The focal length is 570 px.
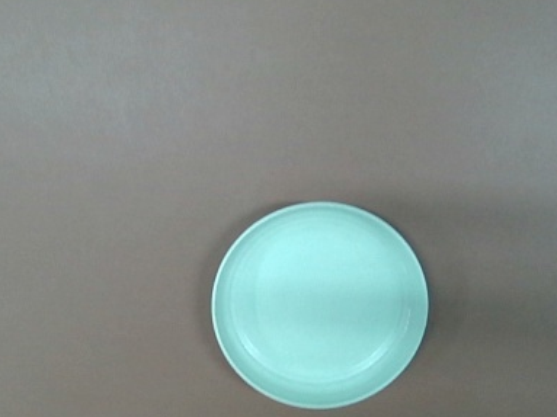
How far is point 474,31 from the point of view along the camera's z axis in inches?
20.47

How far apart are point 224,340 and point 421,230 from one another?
0.700ft

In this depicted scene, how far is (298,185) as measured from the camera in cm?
53.5

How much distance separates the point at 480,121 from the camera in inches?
20.88

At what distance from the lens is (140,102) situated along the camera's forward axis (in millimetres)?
522

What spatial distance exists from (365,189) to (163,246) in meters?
0.200

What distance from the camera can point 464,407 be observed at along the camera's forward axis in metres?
0.567

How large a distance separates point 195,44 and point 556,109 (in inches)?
12.98

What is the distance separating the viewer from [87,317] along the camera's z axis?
1.798ft

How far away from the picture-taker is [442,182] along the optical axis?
53.7cm

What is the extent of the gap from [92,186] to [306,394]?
0.289m

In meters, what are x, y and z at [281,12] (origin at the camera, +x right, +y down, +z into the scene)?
(0.002, -0.174, 0.515)

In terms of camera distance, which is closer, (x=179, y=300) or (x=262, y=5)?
(x=262, y=5)

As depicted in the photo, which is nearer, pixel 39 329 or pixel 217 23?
pixel 217 23

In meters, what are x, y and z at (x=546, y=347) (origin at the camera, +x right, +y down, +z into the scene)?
(0.260, 0.137, 0.560)

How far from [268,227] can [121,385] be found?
8.87 inches

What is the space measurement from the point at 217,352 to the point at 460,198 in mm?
276

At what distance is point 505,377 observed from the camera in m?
0.563

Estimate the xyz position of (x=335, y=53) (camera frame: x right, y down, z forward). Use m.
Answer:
(0.050, -0.139, 0.520)

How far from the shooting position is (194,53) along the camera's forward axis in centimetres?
51.7
